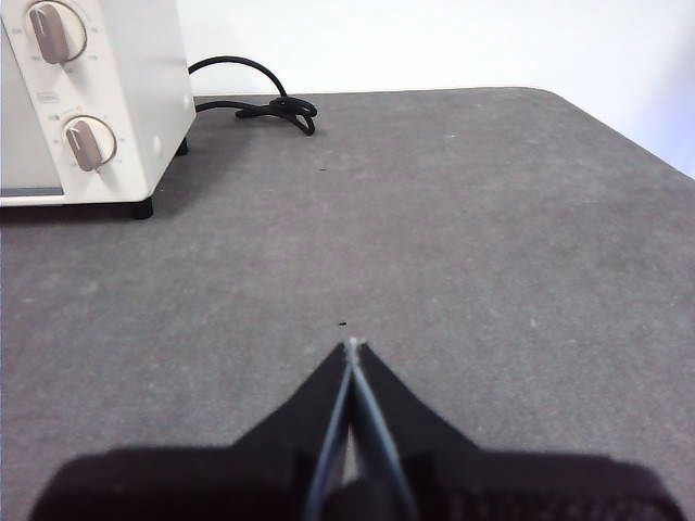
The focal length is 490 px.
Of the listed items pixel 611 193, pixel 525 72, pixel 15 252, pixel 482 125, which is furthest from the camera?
pixel 525 72

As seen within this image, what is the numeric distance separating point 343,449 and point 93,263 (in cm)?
32.8

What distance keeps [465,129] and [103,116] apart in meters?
0.428

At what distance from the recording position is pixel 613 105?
0.798 meters

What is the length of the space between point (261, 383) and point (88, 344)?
0.370 ft

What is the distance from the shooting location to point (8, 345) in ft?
0.974

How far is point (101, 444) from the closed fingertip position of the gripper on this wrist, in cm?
17.8

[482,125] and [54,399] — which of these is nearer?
[54,399]

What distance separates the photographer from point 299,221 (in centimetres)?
42.9

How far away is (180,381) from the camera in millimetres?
277

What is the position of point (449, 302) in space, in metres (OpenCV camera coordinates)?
(0.064, 0.030, 0.339)

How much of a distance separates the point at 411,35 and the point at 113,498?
0.764 m

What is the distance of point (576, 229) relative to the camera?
16.63 inches

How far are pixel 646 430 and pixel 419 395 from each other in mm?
117

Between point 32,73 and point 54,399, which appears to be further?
point 32,73

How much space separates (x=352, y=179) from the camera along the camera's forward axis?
1.646 feet

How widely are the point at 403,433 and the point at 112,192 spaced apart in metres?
0.372

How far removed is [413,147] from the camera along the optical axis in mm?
579

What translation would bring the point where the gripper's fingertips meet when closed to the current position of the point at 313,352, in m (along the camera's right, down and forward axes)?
(-0.026, 0.031, 0.164)

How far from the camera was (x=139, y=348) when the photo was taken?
29.7 cm

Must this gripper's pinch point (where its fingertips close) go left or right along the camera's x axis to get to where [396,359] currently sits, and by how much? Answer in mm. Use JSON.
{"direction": "right", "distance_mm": 25}

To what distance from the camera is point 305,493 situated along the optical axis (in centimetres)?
6.8

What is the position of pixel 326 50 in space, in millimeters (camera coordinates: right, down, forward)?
(-44, -309, 726)

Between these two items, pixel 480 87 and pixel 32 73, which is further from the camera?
pixel 480 87

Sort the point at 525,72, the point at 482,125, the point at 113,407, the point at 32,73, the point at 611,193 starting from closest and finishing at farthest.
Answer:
1. the point at 113,407
2. the point at 32,73
3. the point at 611,193
4. the point at 482,125
5. the point at 525,72

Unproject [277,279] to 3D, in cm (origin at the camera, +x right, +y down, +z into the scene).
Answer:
(-5.8, 1.5, 35.7)

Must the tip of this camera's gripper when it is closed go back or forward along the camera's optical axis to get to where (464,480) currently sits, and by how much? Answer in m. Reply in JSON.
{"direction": "back", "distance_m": 0.080}
